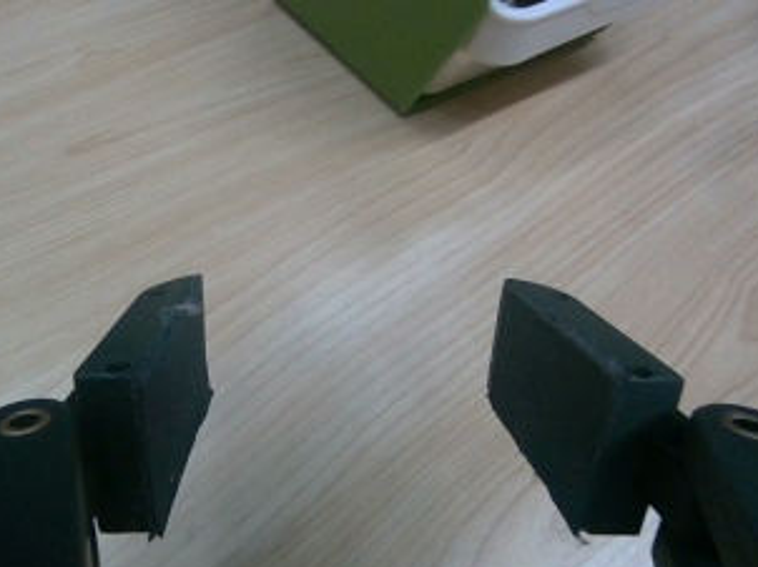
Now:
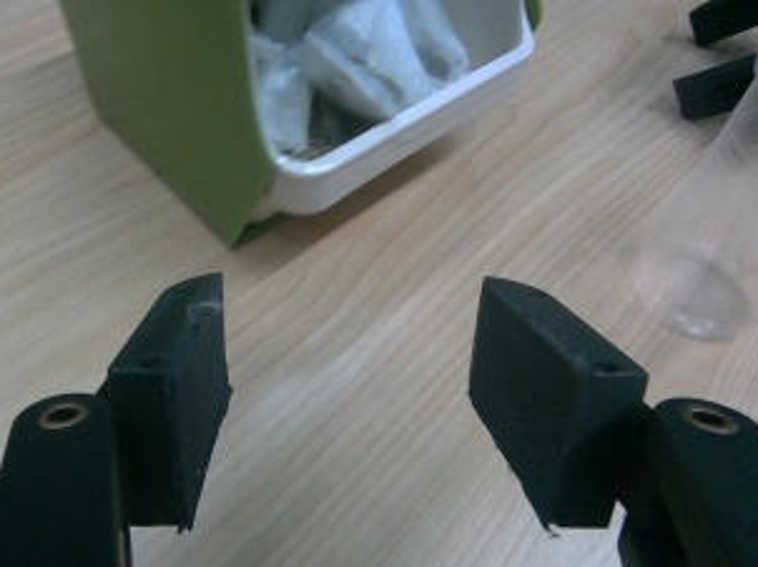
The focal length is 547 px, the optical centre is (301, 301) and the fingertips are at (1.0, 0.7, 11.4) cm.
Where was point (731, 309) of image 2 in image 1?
out of view
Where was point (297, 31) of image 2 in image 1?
out of view
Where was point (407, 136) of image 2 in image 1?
[600, 7]
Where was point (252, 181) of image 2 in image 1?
[455, 29]
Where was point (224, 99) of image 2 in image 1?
out of view
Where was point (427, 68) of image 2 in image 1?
out of view
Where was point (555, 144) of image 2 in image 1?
[708, 64]
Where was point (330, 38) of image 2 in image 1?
out of view
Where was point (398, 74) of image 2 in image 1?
out of view
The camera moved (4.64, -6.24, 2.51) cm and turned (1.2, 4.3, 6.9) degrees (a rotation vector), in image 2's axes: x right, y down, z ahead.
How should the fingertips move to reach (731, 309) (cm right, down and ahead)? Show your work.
Same point in image 1: out of view, so can't triangulate
Estimated depth ≈ 19.7 cm
Right of the camera ≈ 15.7 cm
Down from the camera ≈ 0.3 cm
From the fingertips = (right, down, depth) − fingertips = (15.7, 0.3, 19.7) − (1.0, 0.7, 11.4) = (14.7, -0.4, 8.3) cm
Would the fingertips close on that exact spot? no
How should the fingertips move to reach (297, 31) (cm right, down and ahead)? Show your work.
Same point in image 1: out of view, so can't triangulate
Estimated depth ≈ 21.5 cm
Right of the camera = (x − centre x) × depth ÷ focal length = (297 − 301) × 21.5 ÷ 547 = -0.2 cm
Down from the camera = (y − centre y) × depth ÷ focal length = (31 − 301) × 21.5 ÷ 547 = -10.6 cm
From the fingertips = (right, down, depth) − fingertips = (-0.2, -10.6, 21.5) − (1.0, 0.7, 11.4) = (-1.2, -11.3, 10.1) cm
Would the fingertips close on that exact spot? no
